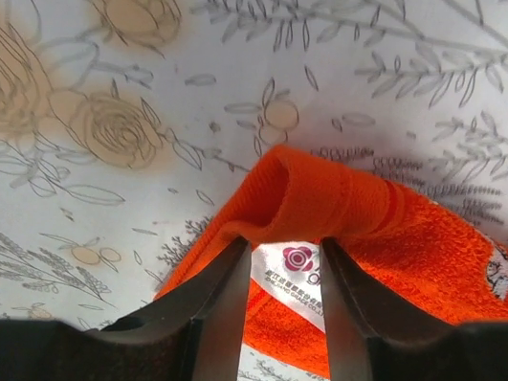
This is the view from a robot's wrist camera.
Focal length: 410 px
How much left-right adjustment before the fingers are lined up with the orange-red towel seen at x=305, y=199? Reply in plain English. Maybe 0.7 cm to the right.
